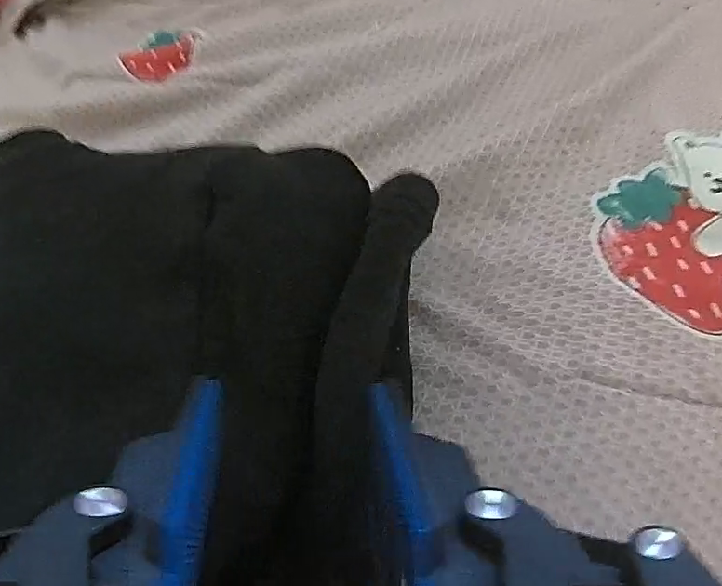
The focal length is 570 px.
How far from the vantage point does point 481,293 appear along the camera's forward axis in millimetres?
187

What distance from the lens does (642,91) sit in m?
0.221

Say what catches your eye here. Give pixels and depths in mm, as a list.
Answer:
- black garment (77, 312): 142 mm

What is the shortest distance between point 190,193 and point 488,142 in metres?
0.122

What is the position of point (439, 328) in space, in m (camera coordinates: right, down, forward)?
(0.025, 0.012, 0.183)

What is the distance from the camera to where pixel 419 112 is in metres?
0.240

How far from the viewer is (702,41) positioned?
234 mm

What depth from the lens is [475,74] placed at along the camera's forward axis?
9.73 inches

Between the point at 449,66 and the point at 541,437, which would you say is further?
the point at 449,66

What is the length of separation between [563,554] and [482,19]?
0.273 m

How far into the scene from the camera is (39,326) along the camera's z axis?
5.49 inches

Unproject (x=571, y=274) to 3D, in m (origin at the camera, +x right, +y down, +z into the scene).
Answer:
(0.071, -0.005, 0.182)

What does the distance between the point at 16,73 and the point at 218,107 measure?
0.707 ft

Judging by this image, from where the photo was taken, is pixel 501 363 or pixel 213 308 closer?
pixel 213 308

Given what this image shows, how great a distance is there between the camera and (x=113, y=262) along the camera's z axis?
15.2 centimetres

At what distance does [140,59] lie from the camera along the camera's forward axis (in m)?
0.299

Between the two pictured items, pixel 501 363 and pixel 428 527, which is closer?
pixel 428 527

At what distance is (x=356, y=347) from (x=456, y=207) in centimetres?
9.7
